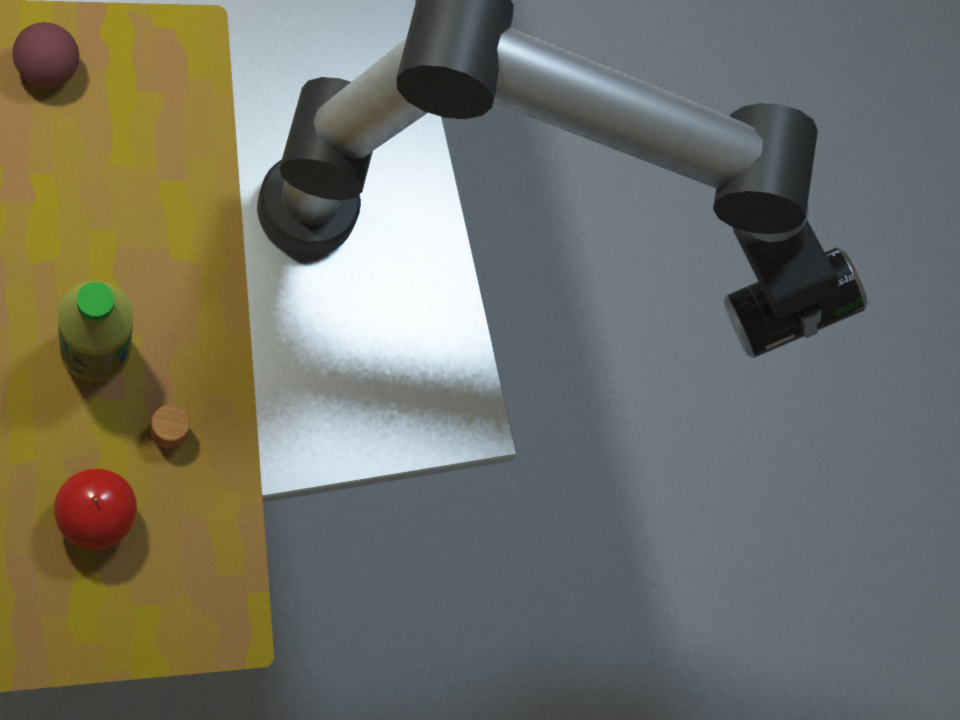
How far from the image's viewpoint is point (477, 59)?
1060 mm

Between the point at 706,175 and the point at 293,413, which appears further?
the point at 293,413

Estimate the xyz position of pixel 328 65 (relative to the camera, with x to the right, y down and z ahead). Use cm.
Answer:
(-15.4, -29.9, 148.4)

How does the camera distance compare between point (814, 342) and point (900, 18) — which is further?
point (900, 18)

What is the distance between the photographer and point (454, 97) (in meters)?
1.087

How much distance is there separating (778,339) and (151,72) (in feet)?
2.169

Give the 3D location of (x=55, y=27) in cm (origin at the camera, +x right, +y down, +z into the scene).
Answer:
(-39.6, -31.0, 136.4)

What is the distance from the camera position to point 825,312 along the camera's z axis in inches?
54.00

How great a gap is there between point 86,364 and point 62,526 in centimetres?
14.3

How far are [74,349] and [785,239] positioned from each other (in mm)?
614

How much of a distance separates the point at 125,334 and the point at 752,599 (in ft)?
4.431

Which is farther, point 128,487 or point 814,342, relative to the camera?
point 814,342

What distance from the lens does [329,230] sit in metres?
1.395

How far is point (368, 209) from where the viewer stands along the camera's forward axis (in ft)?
4.754

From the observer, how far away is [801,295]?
128.4 cm

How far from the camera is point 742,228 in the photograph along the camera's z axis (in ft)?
3.981

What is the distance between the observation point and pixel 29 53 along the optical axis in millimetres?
1350
